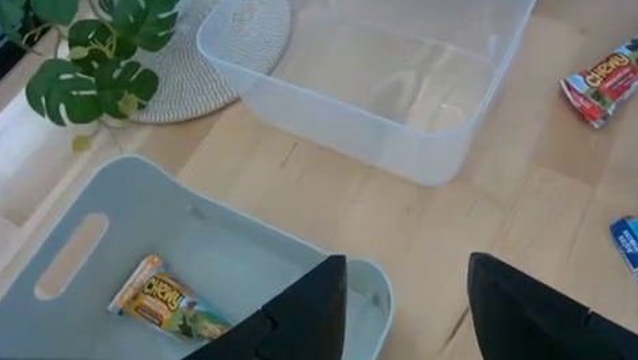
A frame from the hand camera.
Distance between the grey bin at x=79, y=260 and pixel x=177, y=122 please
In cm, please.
13.6cm
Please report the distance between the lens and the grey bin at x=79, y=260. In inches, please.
12.0in
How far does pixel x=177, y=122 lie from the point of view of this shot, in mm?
385mm
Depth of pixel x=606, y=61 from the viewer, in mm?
305mm
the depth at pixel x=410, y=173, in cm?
30.1cm
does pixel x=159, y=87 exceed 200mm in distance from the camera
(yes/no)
yes
